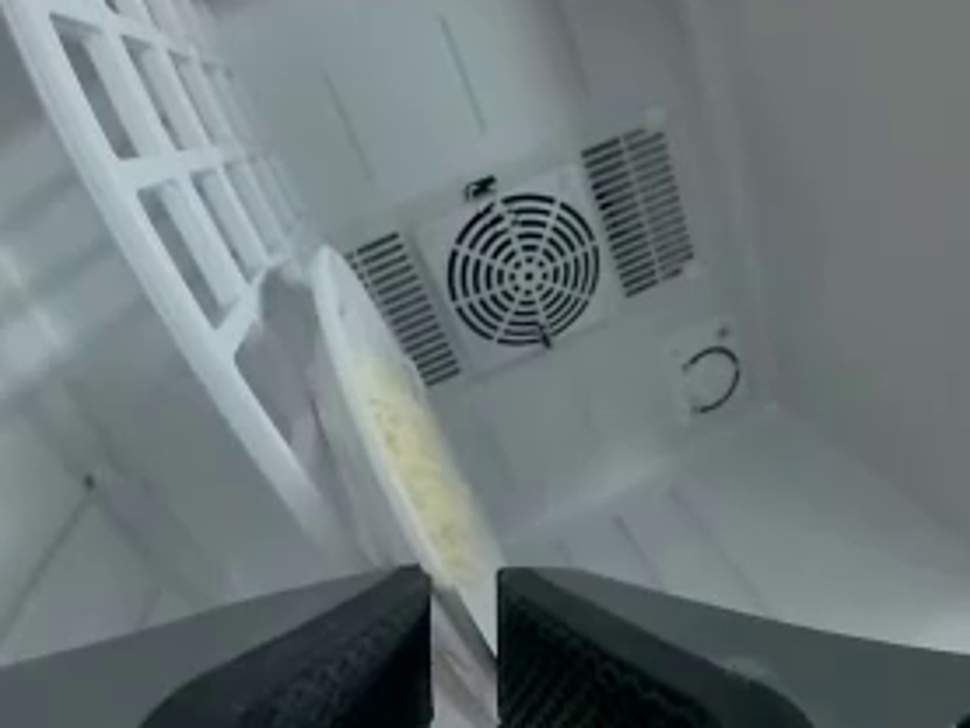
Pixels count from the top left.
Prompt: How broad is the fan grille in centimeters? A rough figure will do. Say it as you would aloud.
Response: eight centimetres

